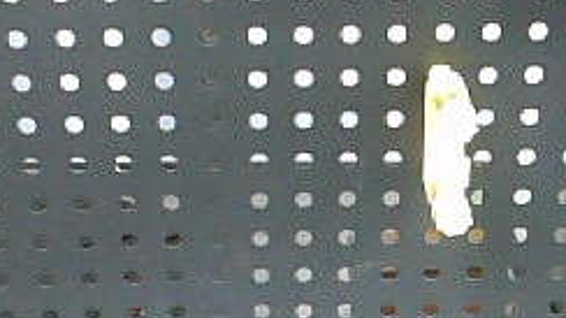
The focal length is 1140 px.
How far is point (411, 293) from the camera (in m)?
0.426
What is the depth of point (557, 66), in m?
0.387
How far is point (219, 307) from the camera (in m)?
0.429
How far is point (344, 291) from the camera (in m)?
0.427
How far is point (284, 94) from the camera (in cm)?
39.1
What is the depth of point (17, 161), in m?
0.396
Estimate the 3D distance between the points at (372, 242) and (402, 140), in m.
0.043
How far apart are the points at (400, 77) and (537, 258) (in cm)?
8.8
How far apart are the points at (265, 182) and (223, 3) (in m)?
0.068
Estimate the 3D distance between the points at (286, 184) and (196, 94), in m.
0.047
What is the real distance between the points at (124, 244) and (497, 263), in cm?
13.7
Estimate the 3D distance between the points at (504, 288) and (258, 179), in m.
0.101
